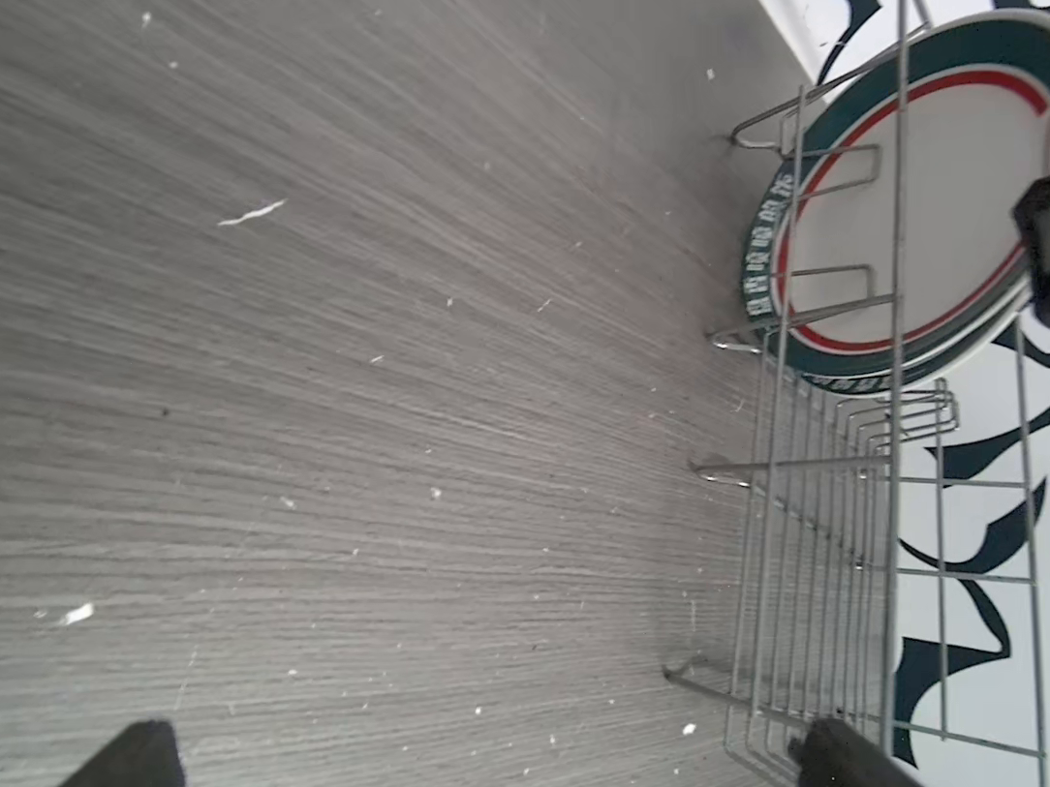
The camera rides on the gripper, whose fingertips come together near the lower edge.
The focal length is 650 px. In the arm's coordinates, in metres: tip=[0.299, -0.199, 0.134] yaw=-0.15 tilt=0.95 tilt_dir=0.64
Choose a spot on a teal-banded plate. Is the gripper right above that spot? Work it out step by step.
Teal-banded plate: at (1008, 79)
Spot straight below the gripper: (165, 640)
Error right in the image ≈ 0.344 m
Error up in the image ≈ 0.236 m
Image right, in the arm's axes = (cos(yaw), sin(yaw)) = (cos(-0.15), sin(-0.15)) = (0.989, -0.149)
Image up, in the arm's axes = (-sin(yaw), cos(yaw)) = (0.149, 0.989)
Move = error right × image right + error up × image up = 0.344 × (0.989, -0.149) + 0.236 × (0.149, 0.989) = (0.375, 0.182) m
Target = tip + move = (0.299, -0.199) + (0.375, 0.182) = (0.674, -0.017) m
Length of the move = √(0.375² + 0.182²) = 0.417 m
Lined up (within 0.02 m)? 0.417 ≥ 0.02, so no
